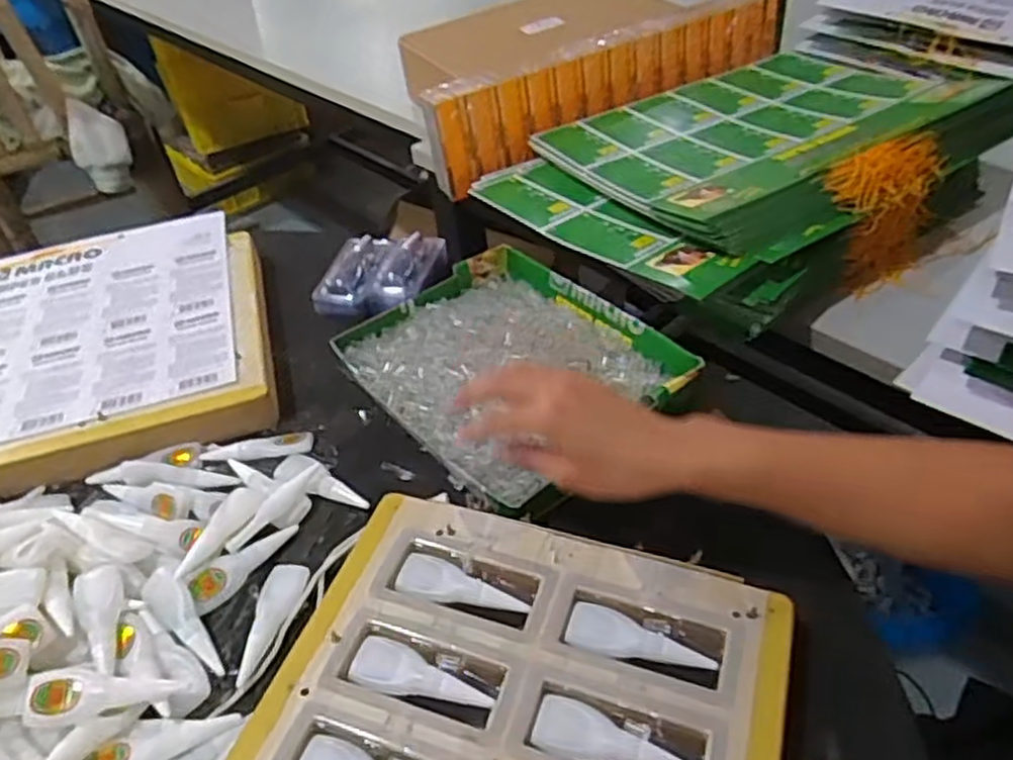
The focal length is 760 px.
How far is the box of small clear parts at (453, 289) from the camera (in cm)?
66.0
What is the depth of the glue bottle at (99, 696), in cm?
44.0
